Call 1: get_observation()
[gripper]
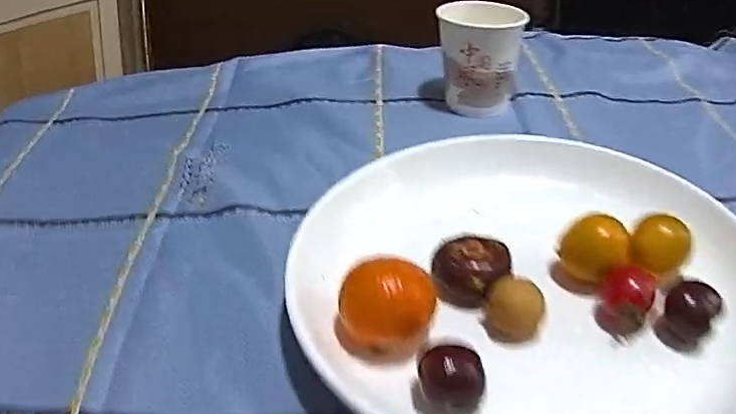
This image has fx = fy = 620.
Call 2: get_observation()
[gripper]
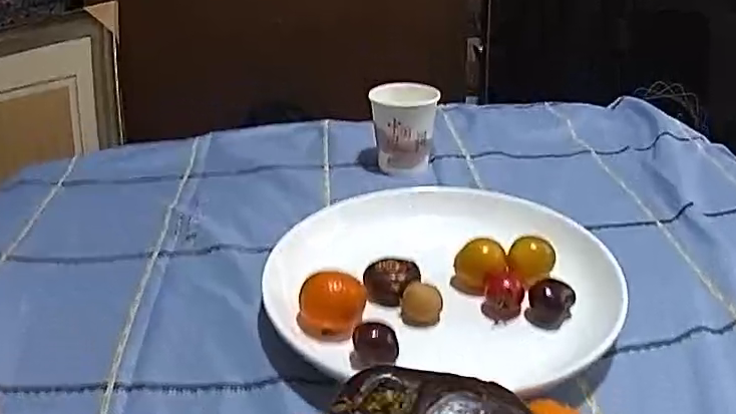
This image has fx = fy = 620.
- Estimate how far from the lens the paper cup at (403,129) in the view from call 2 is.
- Close to 60.8 cm.
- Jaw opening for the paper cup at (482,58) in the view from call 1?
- Roughly 6.0 cm.
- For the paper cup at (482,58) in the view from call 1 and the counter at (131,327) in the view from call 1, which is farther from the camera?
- The paper cup sits farther back.
